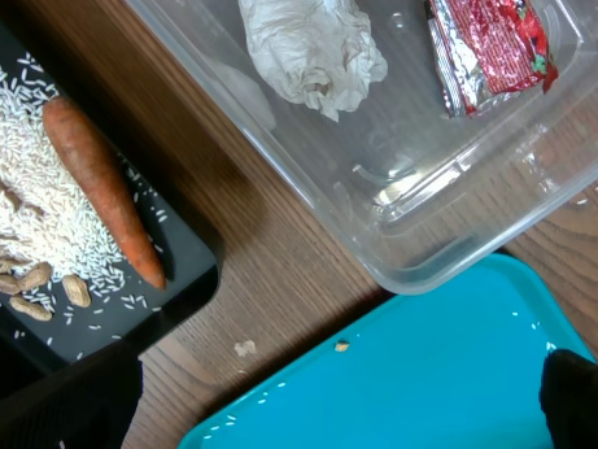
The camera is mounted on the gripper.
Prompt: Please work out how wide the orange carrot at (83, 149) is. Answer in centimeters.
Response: Just about 2.2 centimeters.

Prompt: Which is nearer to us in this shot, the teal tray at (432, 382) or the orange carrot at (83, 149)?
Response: Should be the orange carrot.

